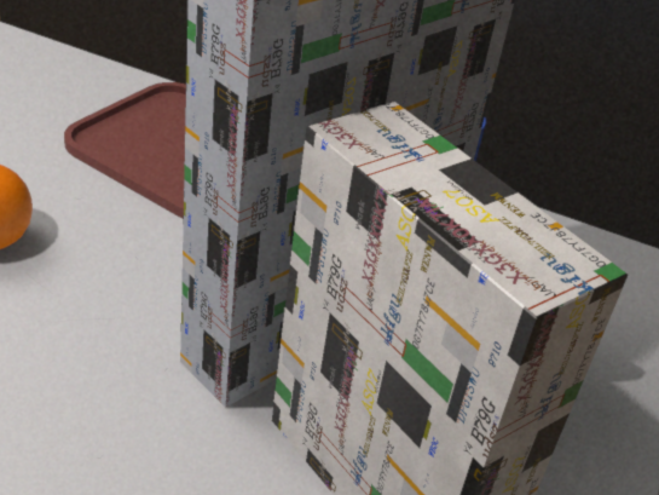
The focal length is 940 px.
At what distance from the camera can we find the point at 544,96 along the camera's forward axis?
3.530 feet

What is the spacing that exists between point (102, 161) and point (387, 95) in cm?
34.7

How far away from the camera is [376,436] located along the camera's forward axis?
52.3 centimetres

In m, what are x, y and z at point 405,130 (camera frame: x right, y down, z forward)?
(0.040, -0.061, 0.495)

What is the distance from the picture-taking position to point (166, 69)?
1286 millimetres

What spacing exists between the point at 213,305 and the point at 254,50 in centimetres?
18.5

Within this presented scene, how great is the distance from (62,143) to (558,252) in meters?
0.562

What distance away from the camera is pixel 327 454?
0.578 metres

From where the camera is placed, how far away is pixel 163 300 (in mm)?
710

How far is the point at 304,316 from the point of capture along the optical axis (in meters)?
0.549

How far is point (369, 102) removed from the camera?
0.560 m

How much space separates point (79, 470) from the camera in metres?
0.579

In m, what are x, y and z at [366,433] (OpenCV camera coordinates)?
(0.021, 0.106, 0.531)

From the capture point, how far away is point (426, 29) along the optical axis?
22.05 inches

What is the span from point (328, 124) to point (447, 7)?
127 mm

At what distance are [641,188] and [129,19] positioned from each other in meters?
0.691

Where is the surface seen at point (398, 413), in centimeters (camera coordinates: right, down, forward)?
(3.7, 8.8, 49.8)
